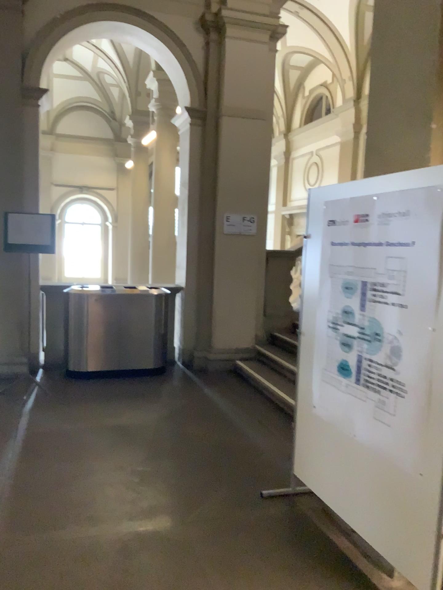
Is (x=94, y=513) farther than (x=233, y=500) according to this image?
No

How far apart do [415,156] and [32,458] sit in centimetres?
313

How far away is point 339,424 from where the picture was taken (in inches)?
106

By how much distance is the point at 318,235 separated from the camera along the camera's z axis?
285 cm

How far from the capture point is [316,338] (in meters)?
2.96

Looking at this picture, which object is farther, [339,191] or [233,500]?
[233,500]

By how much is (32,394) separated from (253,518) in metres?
2.82

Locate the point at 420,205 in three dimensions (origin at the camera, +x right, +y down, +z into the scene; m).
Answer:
(0.84, -0.37, 2.10)

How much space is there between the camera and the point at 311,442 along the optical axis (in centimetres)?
300

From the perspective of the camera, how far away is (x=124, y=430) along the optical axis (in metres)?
4.06

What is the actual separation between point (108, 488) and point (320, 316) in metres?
1.72

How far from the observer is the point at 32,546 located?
8.30 ft

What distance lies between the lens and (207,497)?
3.06 meters

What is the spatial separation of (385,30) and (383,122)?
488mm

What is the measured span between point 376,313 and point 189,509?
160 cm

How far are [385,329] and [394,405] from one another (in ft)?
1.14

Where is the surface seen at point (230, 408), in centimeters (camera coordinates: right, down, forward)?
(8, 109, 472)

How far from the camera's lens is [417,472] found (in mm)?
2107

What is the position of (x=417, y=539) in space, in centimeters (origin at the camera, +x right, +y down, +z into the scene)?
(83, 105, 211)

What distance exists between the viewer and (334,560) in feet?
8.25
